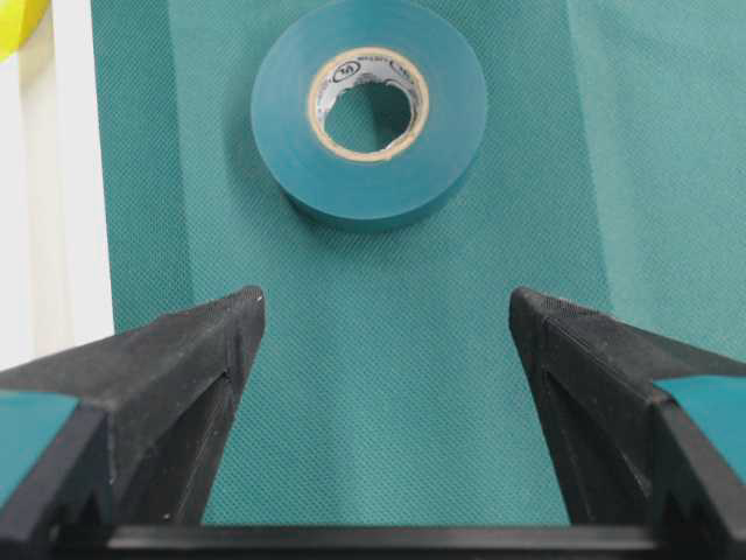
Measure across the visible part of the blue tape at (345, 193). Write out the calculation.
Physical size ~ 7.1 cm
Edge pixels: (252, 115), (485, 115)
Apparent size = 485 - 252 = 233 px
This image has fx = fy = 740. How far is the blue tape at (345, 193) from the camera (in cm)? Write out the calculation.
Depth = focal length * physical size / apparent size = 740 * 7.1 / 233 = 22.5 cm
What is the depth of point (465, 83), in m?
0.226
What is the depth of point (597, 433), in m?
0.135
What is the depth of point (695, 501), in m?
0.082
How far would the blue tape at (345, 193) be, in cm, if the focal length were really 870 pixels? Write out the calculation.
Depth = focal length * physical size / apparent size = 870 * 7.1 / 233 = 26.5 cm
